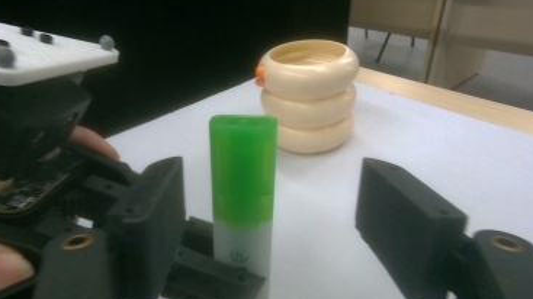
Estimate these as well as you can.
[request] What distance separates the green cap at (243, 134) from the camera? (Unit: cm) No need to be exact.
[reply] 11 centimeters from the camera.
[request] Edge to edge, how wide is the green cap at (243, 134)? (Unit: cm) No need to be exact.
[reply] About 2 centimeters, judging by the image.
